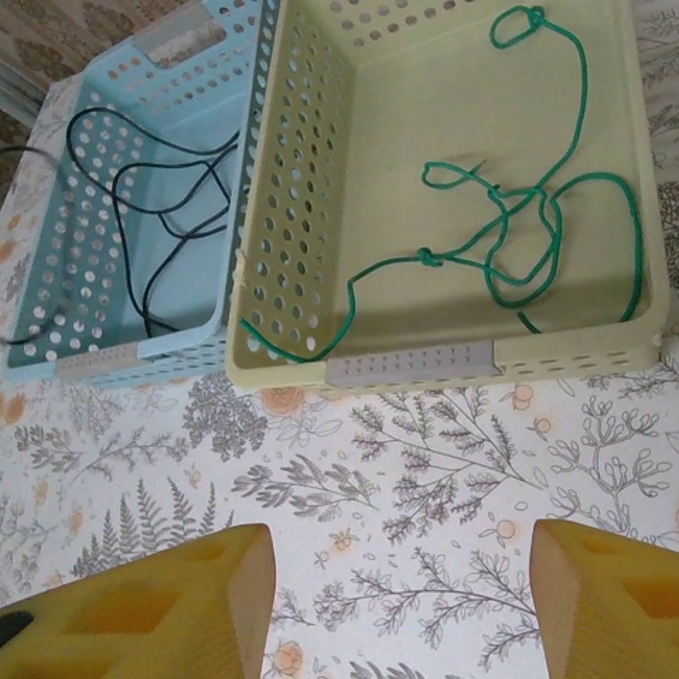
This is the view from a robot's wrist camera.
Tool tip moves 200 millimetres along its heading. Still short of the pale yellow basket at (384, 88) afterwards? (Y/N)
Y
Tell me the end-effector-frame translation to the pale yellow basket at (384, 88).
left by 7 millimetres, up by 68 millimetres, forward by 381 millimetres
